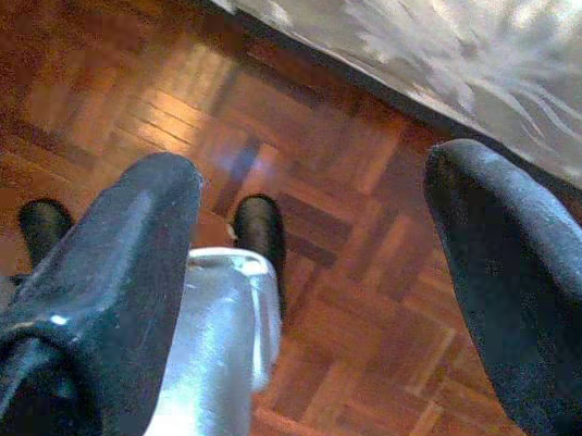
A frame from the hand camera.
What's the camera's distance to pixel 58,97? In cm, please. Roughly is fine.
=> 63 centimeters.
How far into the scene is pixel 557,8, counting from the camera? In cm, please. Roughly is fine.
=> 22 centimeters.
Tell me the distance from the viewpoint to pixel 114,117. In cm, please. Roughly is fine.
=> 63 centimeters.
